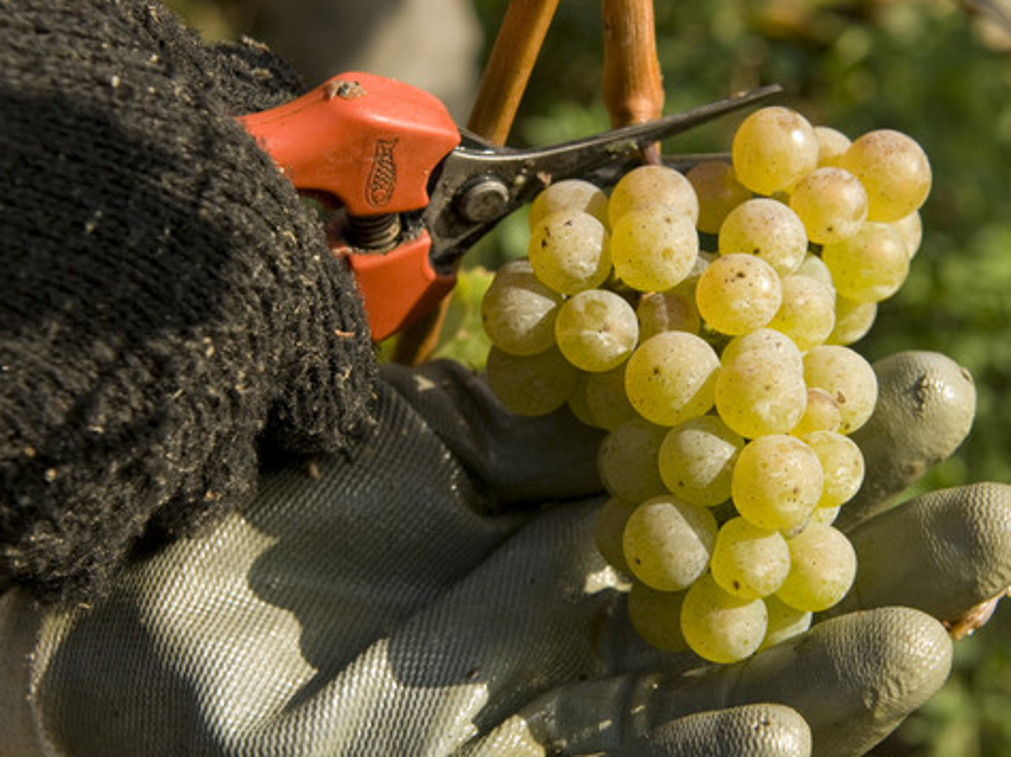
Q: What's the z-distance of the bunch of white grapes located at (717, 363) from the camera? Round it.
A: 32 cm.
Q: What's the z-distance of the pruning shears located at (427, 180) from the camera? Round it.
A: 32 cm.
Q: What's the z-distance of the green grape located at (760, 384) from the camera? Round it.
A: 31 cm.
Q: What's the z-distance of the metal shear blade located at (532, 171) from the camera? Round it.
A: 33 cm.
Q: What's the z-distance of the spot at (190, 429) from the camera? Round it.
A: 30 cm.
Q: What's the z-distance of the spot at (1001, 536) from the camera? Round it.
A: 30 cm.
